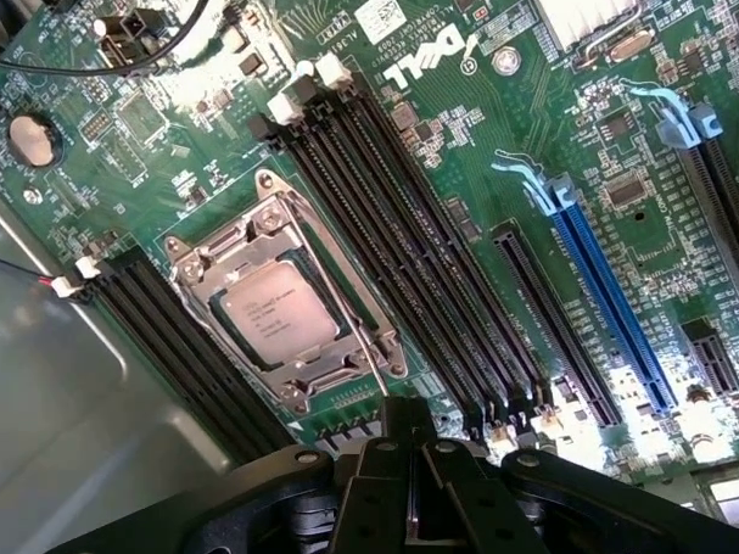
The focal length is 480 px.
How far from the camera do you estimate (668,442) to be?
0.631 ft

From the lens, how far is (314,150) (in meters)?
0.172

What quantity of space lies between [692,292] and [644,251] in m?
0.023

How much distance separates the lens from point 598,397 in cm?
18.0

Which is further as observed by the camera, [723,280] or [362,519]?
[723,280]

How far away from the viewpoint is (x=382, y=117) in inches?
6.26

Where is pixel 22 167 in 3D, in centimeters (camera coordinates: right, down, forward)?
(-15.4, -4.9, 21.0)

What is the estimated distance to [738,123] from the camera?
0.141 m

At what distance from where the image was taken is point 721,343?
0.159 m

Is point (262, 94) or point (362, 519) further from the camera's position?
point (262, 94)

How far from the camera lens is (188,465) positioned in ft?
0.808

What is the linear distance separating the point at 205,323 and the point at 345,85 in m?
0.126

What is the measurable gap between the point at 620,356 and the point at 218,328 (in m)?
0.168

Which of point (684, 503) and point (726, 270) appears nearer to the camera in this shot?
point (726, 270)

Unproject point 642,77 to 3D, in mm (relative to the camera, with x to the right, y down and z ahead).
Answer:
(81, -59, 141)

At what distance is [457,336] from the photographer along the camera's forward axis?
7.46 inches

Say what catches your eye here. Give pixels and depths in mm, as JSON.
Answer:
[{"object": "green motherboard", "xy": [539, 117], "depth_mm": 153}, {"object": "cpu", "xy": [276, 315], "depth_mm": 200}]

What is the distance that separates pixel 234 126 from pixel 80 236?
3.92 inches
